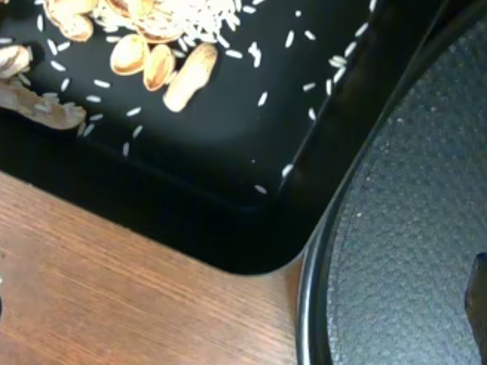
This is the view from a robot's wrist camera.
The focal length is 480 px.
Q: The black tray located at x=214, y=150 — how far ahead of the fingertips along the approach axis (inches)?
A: Approximately 4.5 in.
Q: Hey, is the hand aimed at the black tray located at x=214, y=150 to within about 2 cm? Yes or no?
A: No.
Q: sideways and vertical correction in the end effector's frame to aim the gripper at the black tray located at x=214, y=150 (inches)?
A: 0.4 in to the left; 1.5 in down.
